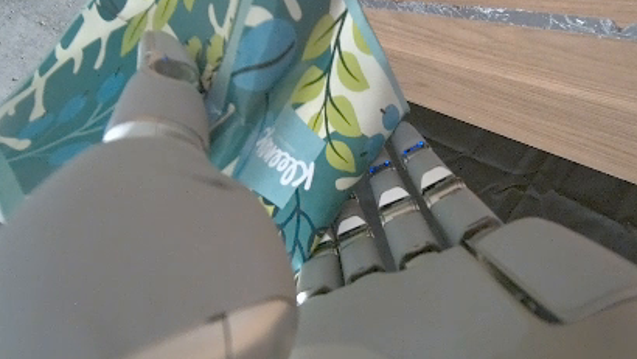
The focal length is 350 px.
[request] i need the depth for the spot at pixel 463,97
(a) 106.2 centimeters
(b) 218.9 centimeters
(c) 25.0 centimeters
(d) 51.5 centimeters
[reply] (d)
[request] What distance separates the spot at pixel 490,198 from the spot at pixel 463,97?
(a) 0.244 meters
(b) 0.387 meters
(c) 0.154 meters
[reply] (c)
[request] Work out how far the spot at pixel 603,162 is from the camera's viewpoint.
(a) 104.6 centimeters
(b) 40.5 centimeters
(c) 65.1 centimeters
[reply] (b)
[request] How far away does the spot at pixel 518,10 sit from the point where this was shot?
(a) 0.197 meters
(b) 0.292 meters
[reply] (b)
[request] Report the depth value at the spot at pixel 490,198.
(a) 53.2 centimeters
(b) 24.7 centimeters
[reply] (a)
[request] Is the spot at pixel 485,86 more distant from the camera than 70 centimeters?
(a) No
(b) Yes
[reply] (a)
